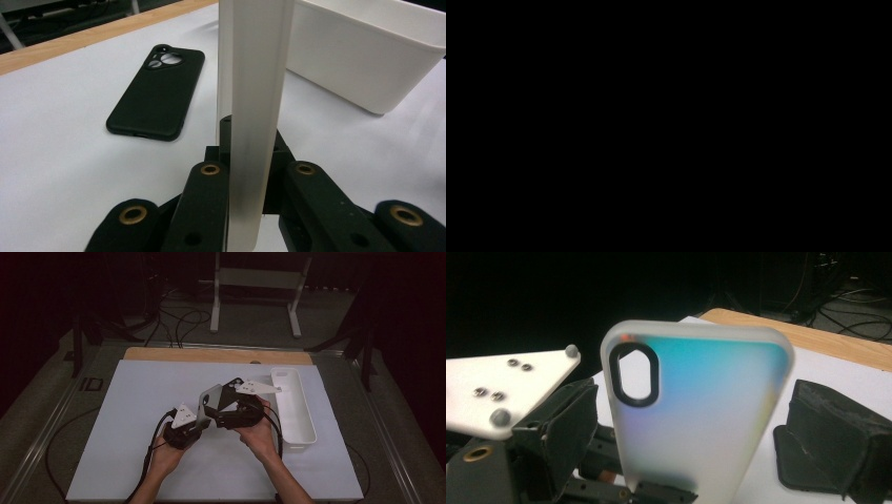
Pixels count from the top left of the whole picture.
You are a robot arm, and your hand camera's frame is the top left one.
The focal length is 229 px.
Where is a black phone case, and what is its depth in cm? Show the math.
Position in the image: (159, 91)
Edge pixels: (130, 83), (190, 103)
Apparent span = √((190 − 130)² + (103 − 83)²) = 63 px
Actual span ≈ 7.7 cm
Depth = focal length × actual span / apparent span = 229 × 7.7 / 63 = 28.0 cm
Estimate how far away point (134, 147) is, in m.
0.226
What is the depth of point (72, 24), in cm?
164.8
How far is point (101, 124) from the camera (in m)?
0.243
